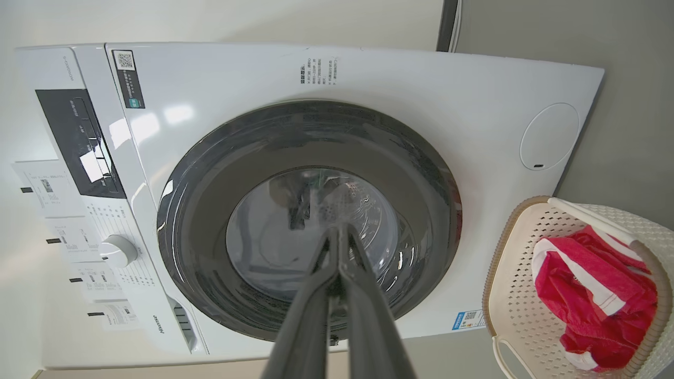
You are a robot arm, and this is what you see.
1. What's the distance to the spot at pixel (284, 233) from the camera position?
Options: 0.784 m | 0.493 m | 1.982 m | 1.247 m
0.493 m
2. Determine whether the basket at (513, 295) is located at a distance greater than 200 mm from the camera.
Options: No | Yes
Yes
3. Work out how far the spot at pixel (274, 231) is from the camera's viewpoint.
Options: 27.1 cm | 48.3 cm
48.3 cm
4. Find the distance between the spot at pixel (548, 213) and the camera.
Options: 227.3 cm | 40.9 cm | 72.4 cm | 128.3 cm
40.9 cm
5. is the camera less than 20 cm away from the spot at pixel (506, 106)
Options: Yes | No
No
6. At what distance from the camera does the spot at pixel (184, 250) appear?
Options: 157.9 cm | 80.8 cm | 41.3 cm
41.3 cm
